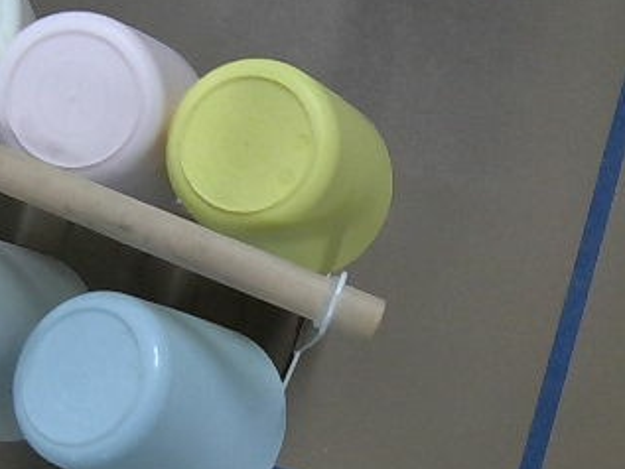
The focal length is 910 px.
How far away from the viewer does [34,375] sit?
0.270 meters

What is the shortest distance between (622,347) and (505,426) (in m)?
0.068

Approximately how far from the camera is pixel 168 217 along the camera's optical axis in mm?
270

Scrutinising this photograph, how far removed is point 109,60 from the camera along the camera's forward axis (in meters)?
0.286

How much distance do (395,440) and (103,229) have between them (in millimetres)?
218

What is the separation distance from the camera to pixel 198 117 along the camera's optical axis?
0.290m

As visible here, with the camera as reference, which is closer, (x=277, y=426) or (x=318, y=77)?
(x=277, y=426)

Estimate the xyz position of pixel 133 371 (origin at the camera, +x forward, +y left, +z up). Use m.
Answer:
(0.270, 0.054, -0.041)

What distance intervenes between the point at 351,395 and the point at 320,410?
0.017 m

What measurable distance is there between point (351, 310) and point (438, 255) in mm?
193

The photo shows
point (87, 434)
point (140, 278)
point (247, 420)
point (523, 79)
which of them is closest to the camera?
point (87, 434)

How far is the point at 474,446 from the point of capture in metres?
0.436

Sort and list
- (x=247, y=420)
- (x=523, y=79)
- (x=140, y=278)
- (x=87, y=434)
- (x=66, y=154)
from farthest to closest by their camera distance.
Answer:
(x=523, y=79) > (x=140, y=278) > (x=247, y=420) > (x=66, y=154) > (x=87, y=434)

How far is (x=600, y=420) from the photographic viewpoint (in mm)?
443

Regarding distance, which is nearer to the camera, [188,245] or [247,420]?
[188,245]

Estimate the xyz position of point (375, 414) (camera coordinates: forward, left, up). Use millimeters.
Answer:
(434, -30, -86)

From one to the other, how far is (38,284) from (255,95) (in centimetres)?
10.4

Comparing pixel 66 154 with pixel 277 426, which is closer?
pixel 66 154

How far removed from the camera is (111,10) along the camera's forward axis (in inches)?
18.03

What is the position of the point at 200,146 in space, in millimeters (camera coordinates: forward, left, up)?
(289, 36, 28)

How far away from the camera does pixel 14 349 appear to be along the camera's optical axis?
29.1 cm

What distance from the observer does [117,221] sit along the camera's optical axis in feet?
0.872

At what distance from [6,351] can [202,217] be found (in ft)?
0.255
